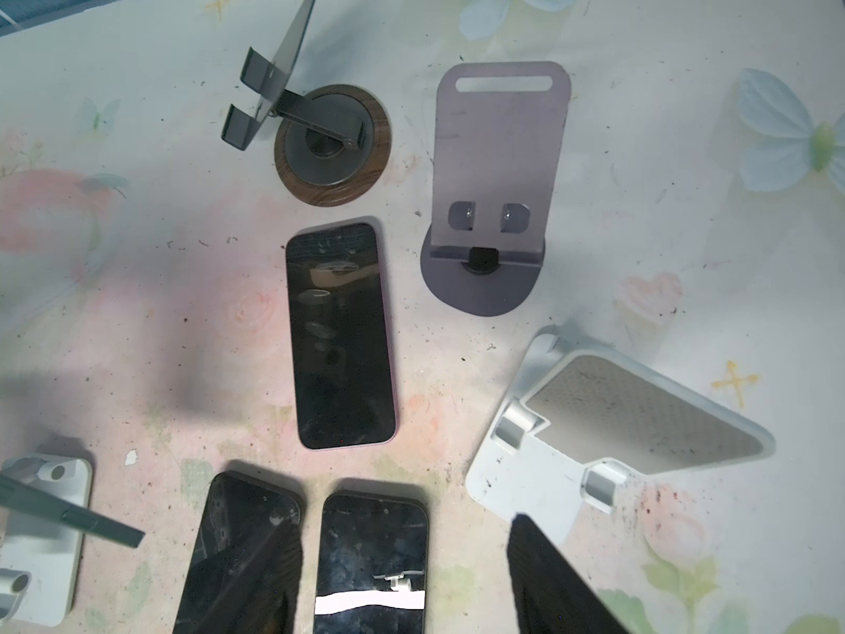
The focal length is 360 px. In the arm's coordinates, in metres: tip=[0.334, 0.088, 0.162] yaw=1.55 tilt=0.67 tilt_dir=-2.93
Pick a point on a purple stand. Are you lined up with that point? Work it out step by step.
Purple stand: pixel (498, 164)
Spot straight below the gripper: (436, 455)
Gap right in the picture ~ 0.039 m
Gap up in the picture ~ 0.139 m
Picture right, in the arm's axes = (cos(yaw), sin(yaw)) = (cos(1.55), sin(1.55)) = (0.021, 1.000)
Picture up, in the arm's axes = (-sin(yaw), cos(yaw)) = (-1.000, 0.021)
Move = gap right * picture right + gap up * picture up = 0.039 * (0.021, 1.000) + 0.139 * (-1.000, 0.021) = (-0.138, 0.042) m
New position = tip + move = (0.334, 0.088) + (-0.138, 0.042) = (0.196, 0.130) m
Distance to move = sqrt((-0.138)**2 + 0.042**2) = 0.144 m
Lined up (within 0.02 m)? 0.144 >= 0.02, so no
